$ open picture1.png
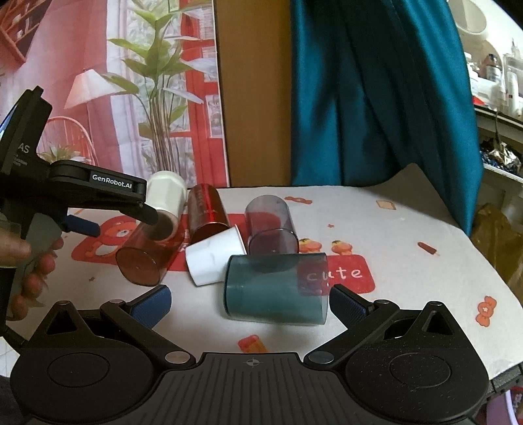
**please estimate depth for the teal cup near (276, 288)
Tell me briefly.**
About 204 millimetres.

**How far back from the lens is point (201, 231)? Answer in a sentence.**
The depth is 307 millimetres.

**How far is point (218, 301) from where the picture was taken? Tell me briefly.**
Close to 267 millimetres.

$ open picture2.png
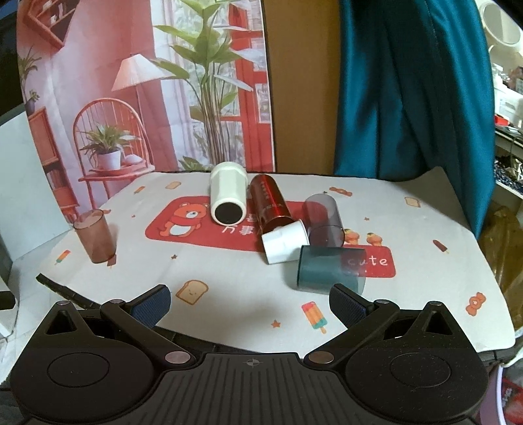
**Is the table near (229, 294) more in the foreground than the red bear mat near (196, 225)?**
yes

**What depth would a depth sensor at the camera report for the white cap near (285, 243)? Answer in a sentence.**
The camera is 367 millimetres from the white cap near (285, 243).

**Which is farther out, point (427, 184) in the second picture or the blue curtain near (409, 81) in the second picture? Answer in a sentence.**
Point (427, 184) in the second picture is further.

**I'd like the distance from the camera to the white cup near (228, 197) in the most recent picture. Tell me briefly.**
456 millimetres from the camera.

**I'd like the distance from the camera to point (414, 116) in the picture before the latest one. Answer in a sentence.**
It's 338 millimetres away.

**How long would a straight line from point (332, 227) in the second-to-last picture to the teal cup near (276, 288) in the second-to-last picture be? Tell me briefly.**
Estimated: 227 millimetres.

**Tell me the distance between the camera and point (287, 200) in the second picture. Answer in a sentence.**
That's 555 millimetres.

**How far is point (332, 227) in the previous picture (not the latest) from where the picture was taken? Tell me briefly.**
Roughly 393 millimetres.

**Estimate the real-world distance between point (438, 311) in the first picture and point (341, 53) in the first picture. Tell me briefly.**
approx 497 millimetres

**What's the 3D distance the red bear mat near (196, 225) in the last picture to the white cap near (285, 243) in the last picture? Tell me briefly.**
Roughly 221 millimetres.

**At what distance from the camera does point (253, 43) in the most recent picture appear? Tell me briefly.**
Approximately 646 millimetres.

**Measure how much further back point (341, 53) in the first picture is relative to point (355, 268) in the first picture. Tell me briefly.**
Estimated 74 millimetres.

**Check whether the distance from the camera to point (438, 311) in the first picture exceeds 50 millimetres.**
yes

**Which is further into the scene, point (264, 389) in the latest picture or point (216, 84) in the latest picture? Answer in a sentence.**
I'd go with point (216, 84) in the latest picture.

